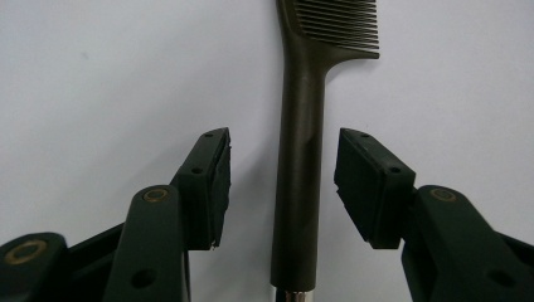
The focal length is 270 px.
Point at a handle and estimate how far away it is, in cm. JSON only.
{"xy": [294, 262], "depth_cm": 11.0}
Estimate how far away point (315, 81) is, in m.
0.12
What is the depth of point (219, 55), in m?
0.13
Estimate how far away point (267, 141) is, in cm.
13.1
